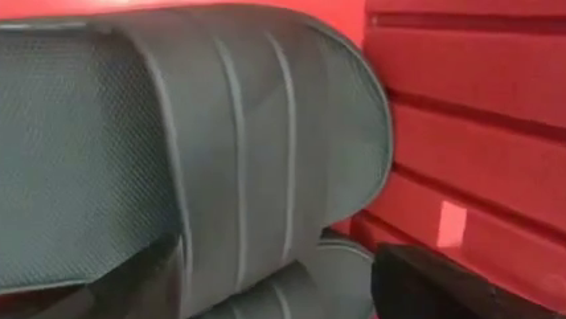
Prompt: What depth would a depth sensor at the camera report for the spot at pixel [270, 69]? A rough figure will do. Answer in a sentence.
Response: From where the picture was taken, the spot at pixel [270, 69] is about 5 inches away.

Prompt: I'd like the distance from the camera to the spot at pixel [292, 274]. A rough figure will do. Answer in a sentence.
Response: In camera coordinates, the spot at pixel [292, 274] has a depth of 7 inches.

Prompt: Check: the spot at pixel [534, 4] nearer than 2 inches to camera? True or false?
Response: false

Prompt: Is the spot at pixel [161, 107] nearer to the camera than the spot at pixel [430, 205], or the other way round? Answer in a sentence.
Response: Depth-wise, of the spot at pixel [430, 205] and the spot at pixel [161, 107], the nearer is the spot at pixel [161, 107].

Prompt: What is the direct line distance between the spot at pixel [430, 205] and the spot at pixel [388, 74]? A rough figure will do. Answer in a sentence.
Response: The segment joining the spot at pixel [430, 205] and the spot at pixel [388, 74] has a length of 2 inches.

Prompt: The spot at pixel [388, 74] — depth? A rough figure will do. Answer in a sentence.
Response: Seen from the camera, the spot at pixel [388, 74] lies at a depth of 7 inches.

